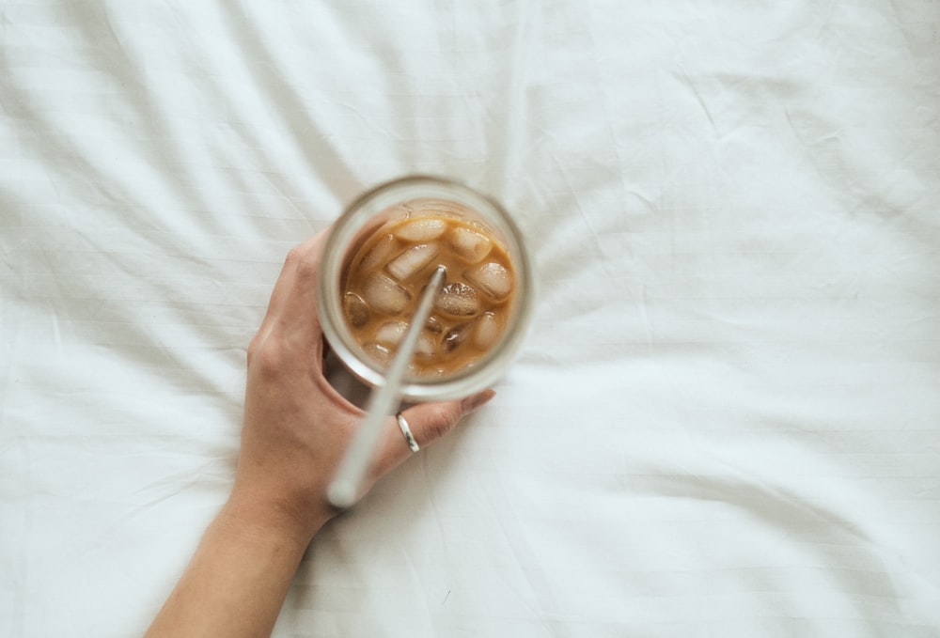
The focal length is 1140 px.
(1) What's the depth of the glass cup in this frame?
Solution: 44 cm.
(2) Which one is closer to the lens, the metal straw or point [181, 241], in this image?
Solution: The metal straw.
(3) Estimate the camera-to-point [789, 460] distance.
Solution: 47 cm.
